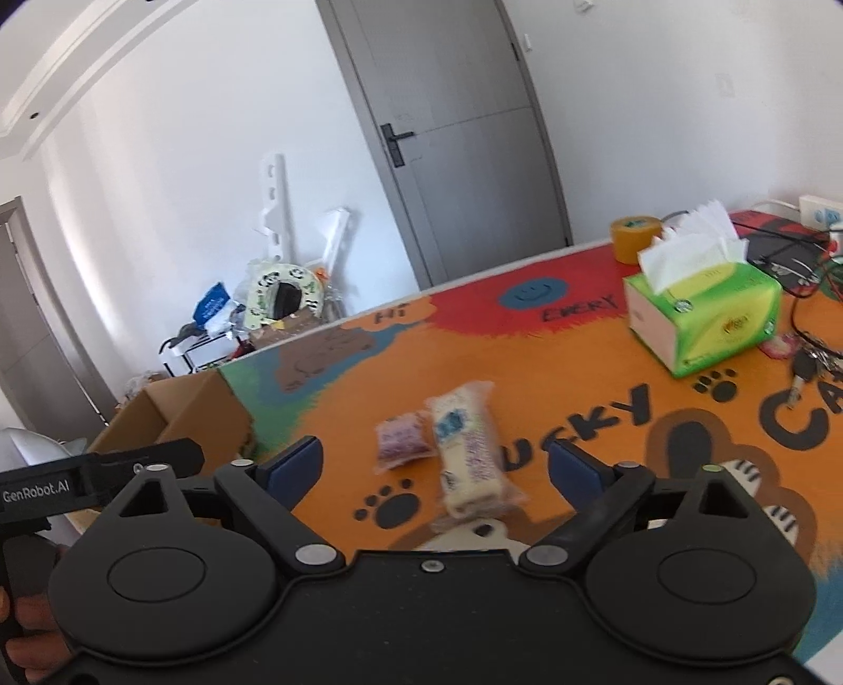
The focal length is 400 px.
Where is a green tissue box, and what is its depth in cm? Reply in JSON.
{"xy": [706, 316], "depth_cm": 25.0}
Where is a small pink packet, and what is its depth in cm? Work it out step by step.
Pixel: (403, 440)
Edge pixels: (377, 445), (426, 435)
Span in the image = sqrt((426 - 377)^2 + (445 - 435)^2) = 50 px
Actual span: about 4.1 cm
Distance = focal length * actual span / span in the image = 400 * 4.1 / 50 = 32.8 cm
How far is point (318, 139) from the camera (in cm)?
166.8
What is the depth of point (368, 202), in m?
1.834
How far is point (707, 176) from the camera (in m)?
0.692
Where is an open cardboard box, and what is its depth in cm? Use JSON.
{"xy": [179, 417], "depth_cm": 29.6}
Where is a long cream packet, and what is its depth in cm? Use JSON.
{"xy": [469, 456], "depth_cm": 25.1}
